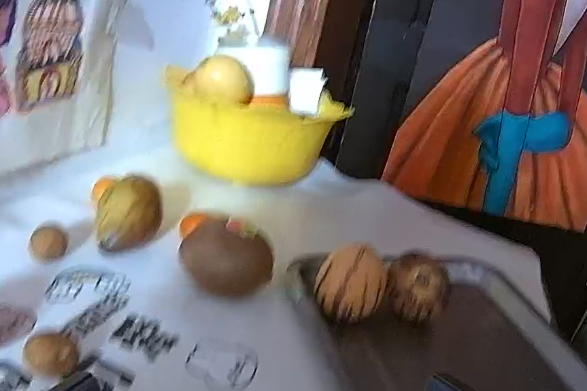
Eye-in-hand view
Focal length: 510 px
(1) Suppose the image is cut down the middle and the two halves trade places. Would the pear-like fruit at x=127, y=213 then sit in the right-hand half?
Solution: Yes
(2) Measured horizontally, which is nearer the right border of the photo: the big brown fruit at x=226, y=257 or the pear-like fruit at x=127, y=213?
Solution: The big brown fruit
(3) The rough brown fruit at x=418, y=287 lands on which side, left or right, if the image is flipped side-to-side?
Solution: Left
(4) To bring the rough brown fruit at x=418, y=287 to the middle of the view, should the viewport pan left or right?
Solution: Right
(5) After the wrist spins the camera half a turn around its viewing axis, where would the striped fruit at x=350, y=284 be relative to the big brown fruit at x=226, y=257: right or left?
Solution: Left
